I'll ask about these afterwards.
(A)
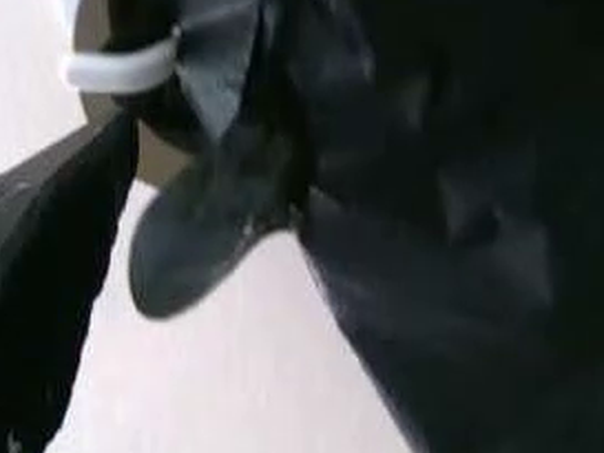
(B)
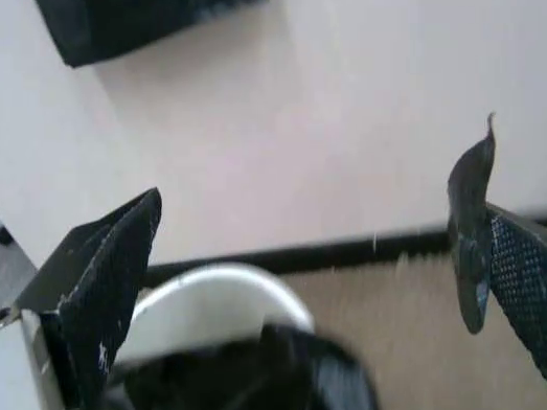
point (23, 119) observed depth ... 585 mm
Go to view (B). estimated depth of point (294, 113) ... 508 mm
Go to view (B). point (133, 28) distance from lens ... 425 mm
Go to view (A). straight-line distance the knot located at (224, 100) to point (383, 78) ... 36 mm
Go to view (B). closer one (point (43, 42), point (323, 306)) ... Point (43, 42)
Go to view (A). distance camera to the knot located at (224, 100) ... 156 mm
